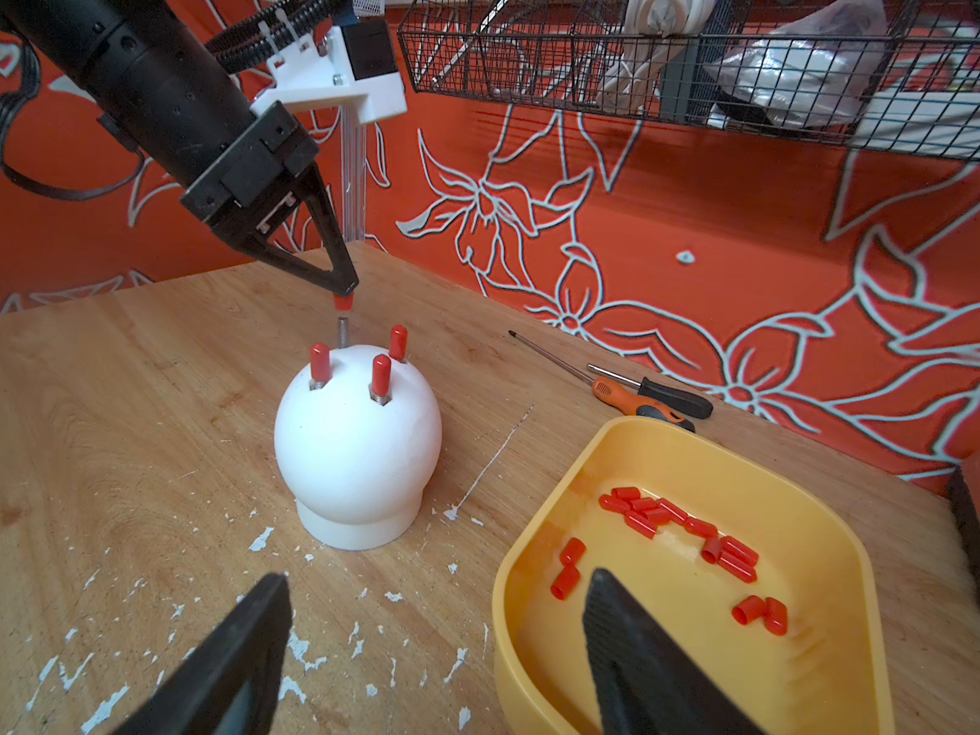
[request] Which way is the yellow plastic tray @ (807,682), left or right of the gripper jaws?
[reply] right
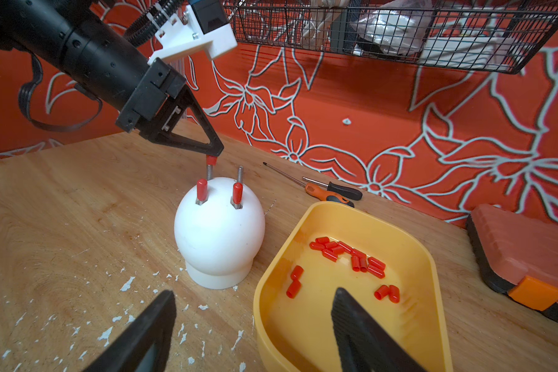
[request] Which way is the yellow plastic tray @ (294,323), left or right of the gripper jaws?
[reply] right
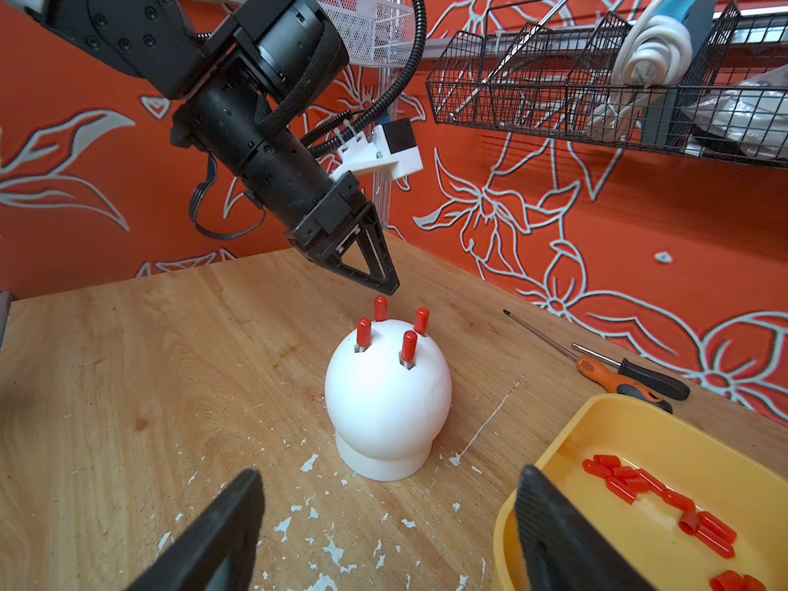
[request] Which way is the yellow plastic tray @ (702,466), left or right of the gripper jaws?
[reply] right
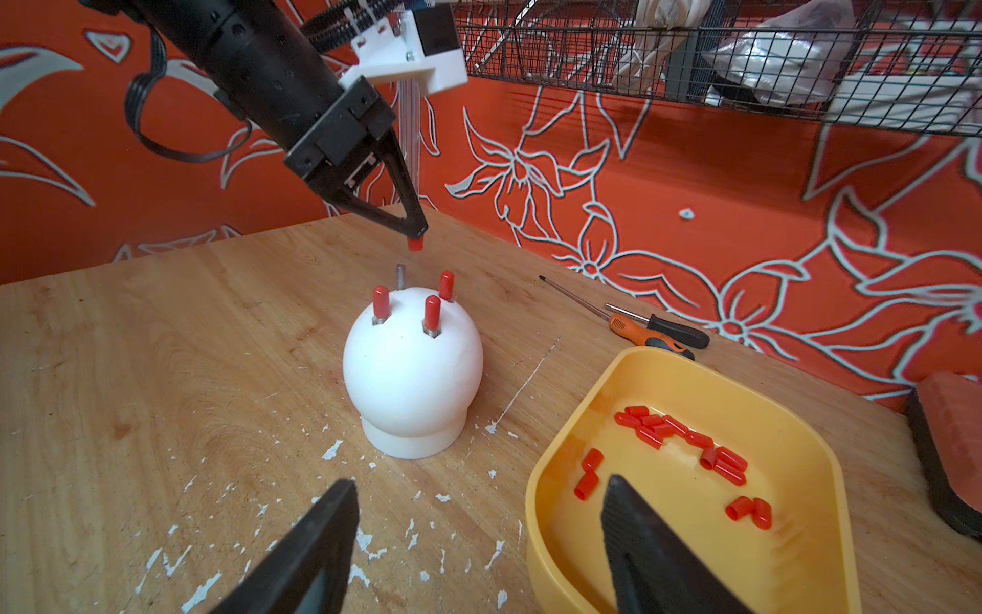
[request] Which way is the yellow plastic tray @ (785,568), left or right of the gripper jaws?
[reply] right
